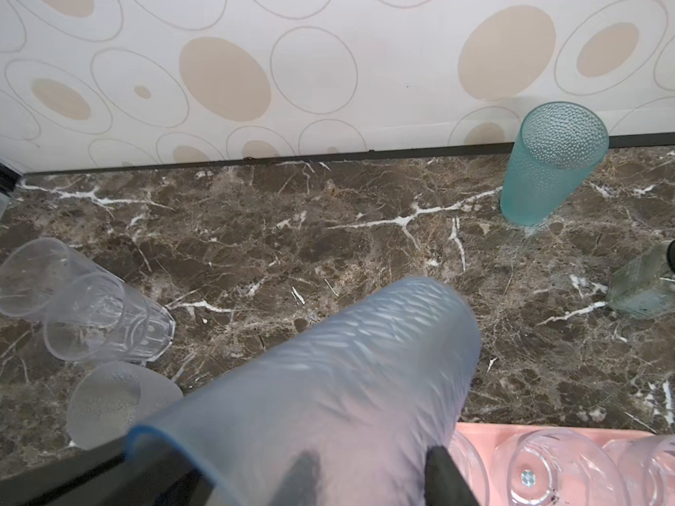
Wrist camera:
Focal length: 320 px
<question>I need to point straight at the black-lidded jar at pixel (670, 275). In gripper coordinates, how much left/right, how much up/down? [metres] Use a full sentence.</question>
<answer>To line the gripper up with the black-lidded jar at pixel (670, 275) in its own frame, it should move 0.260 m to the right and 0.034 m down.</answer>
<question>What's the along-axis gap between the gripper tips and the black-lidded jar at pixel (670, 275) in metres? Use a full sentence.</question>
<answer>The forward distance from the fingertips along the gripper's axis to the black-lidded jar at pixel (670, 275) is 0.188 m.</answer>
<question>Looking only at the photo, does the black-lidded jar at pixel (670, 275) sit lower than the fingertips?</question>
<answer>No.</answer>
